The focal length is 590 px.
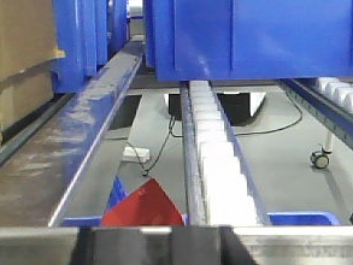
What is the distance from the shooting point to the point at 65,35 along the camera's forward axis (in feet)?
2.131

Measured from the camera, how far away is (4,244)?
8.20 inches

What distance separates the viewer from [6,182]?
1.030 ft

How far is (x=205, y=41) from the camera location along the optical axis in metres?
0.693

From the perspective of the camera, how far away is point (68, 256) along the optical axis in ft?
0.700

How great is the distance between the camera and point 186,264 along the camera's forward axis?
3.97 inches

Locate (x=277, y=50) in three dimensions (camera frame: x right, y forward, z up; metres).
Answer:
(0.117, 0.692, 0.096)

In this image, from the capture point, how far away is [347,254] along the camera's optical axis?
0.207 metres

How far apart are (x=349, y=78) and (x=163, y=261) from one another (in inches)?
26.12

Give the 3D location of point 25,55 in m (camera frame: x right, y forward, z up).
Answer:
(-0.126, 0.490, 0.064)

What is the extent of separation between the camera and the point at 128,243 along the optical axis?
106 millimetres

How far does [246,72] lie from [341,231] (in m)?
0.511

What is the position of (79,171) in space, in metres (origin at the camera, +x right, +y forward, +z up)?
(-0.055, 0.336, -0.022)

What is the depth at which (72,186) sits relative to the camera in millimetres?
311
